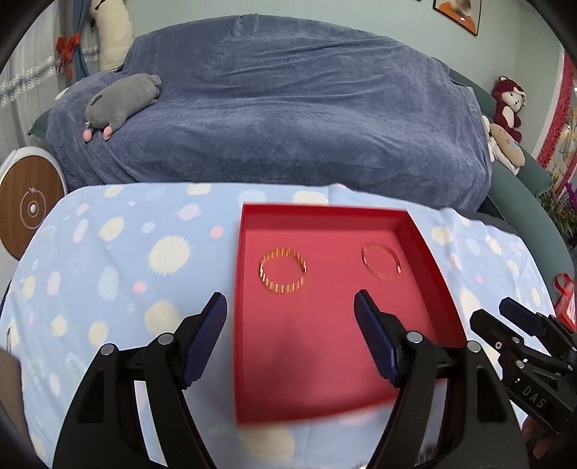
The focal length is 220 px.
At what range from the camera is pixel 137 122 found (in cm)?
66.9

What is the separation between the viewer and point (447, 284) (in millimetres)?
272

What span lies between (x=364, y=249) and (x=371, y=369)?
0.165 metres

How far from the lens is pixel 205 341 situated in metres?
0.082

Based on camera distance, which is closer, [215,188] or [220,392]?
[220,392]

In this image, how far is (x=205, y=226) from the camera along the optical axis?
30.5 cm

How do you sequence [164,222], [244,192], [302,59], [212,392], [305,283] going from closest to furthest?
[212,392]
[305,283]
[164,222]
[244,192]
[302,59]

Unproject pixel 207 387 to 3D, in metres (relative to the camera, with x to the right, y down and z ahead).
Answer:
(-0.078, 0.147, 0.166)

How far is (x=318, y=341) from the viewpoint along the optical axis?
0.697 feet

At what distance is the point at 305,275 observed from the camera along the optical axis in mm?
266

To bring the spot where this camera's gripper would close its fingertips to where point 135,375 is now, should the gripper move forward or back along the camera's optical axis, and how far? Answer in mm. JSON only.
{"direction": "back", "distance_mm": 75}

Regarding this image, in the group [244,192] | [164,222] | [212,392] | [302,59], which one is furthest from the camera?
[302,59]

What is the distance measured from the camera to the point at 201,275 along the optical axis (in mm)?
251

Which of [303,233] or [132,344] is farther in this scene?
[303,233]

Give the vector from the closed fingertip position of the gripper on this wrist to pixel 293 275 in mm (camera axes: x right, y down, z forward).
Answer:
(5, 14, 134)

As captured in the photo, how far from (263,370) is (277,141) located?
0.685 meters

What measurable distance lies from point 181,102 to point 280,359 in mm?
1129

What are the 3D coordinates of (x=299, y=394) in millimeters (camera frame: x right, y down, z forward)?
(10, 153, 173)

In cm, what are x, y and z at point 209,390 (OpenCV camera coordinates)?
(-7.6, 14.9, 16.5)

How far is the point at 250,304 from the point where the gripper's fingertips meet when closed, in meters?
0.118

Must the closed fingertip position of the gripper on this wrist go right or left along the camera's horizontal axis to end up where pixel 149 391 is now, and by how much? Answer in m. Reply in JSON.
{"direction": "left", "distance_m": 0.041}

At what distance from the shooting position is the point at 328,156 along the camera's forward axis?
0.739 m

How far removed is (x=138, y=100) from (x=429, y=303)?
1.216 metres

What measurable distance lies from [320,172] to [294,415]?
0.737m

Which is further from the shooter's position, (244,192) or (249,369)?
(244,192)

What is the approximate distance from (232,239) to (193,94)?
3.328 ft

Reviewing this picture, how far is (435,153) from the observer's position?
0.764 m
